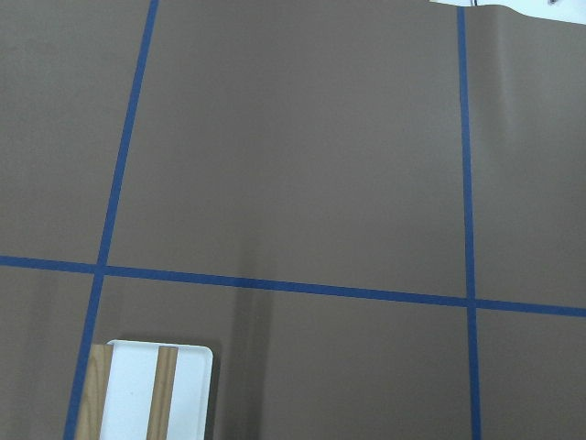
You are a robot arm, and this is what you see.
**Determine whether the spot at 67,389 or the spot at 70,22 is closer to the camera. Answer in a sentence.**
It looks like the spot at 67,389 is nearer.

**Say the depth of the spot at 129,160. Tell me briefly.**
About 474 millimetres from the camera.

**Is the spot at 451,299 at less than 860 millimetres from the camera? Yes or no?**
Yes

